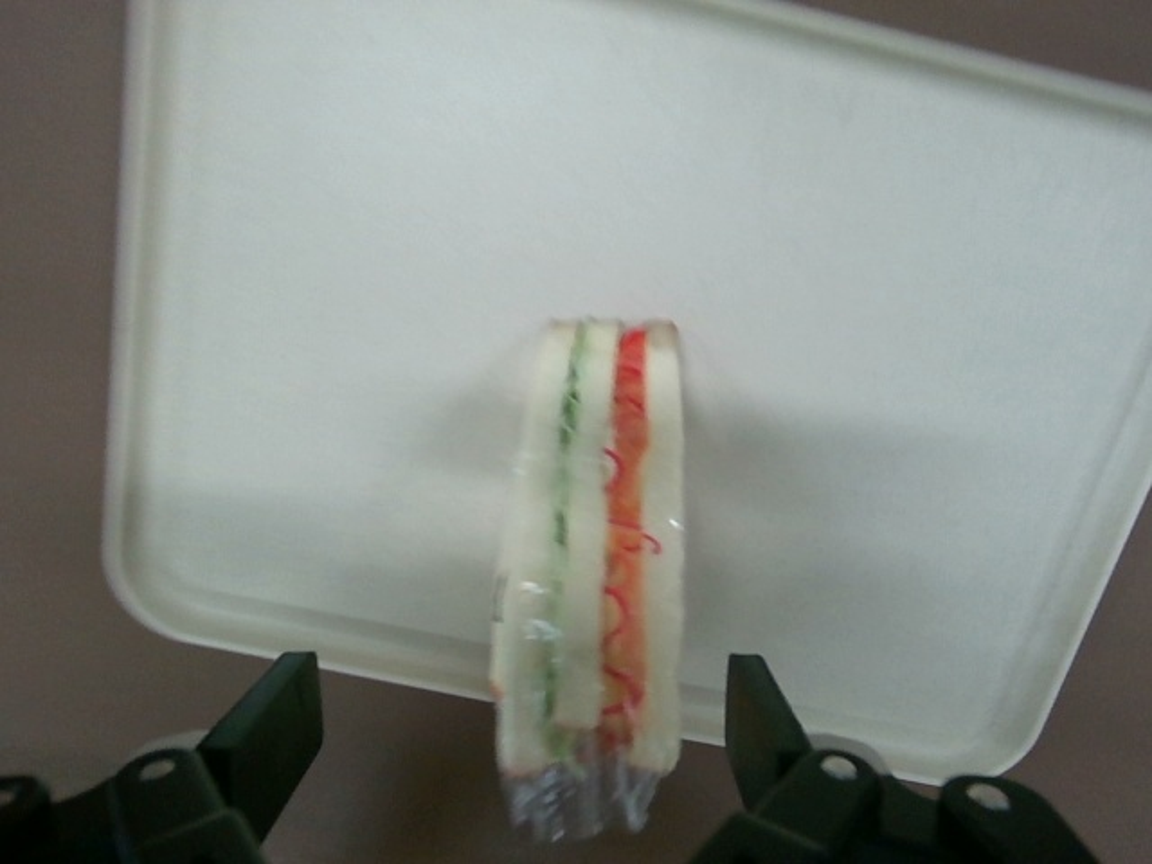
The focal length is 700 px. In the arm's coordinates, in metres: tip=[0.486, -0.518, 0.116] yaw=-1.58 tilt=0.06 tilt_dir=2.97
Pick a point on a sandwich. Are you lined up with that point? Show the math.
Sandwich: pixel (594, 540)
Spot straight below the gripper: (542, 571)
Gap right in the image ≈ 0.016 m
Gap up in the image ≈ 0.008 m
Image right, in the arm's axes = (cos(yaw), sin(yaw)) = (cos(-1.58), sin(-1.58)) = (-0.009, -1.000)
Image up, in the arm's axes = (-sin(yaw), cos(yaw)) = (1.000, -0.009)
Move = gap right × image right + gap up × image up = 0.016 × (-0.009, -1.000) + 0.008 × (1.000, -0.009) = (0.008, -0.016) m
Goal = tip + move = (0.486, -0.518) + (0.008, -0.016) = (0.494, -0.534) m
Distance to move = √(0.008² + (-0.016)²) = 0.018 m
Lined up (within 0.02 m)? 0.018 < 0.02, so yes
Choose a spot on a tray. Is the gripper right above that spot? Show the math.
Tray: pixel (323, 269)
Spot straight below the gripper: (542, 571)
Gap right in the image ≈ -0.080 m
Gap up in the image ≈ 0.093 m
Image right, in the arm's axes = (cos(yaw), sin(yaw)) = (cos(-1.58), sin(-1.58)) = (-0.009, -1.000)
Image up, in the arm's axes = (-sin(yaw), cos(yaw)) = (1.000, -0.009)
Move = gap right × image right + gap up × image up = -0.080 × (-0.009, -1.000) + 0.093 × (1.000, -0.009) = (0.094, 0.079) m
Goal = tip + move = (0.486, -0.518) + (0.094, 0.079) = (0.580, -0.439) m
Distance to move = √(0.094² + 0.079²) = 0.123 m
Lined up (within 0.02 m)? 0.123 ≥ 0.02, so no
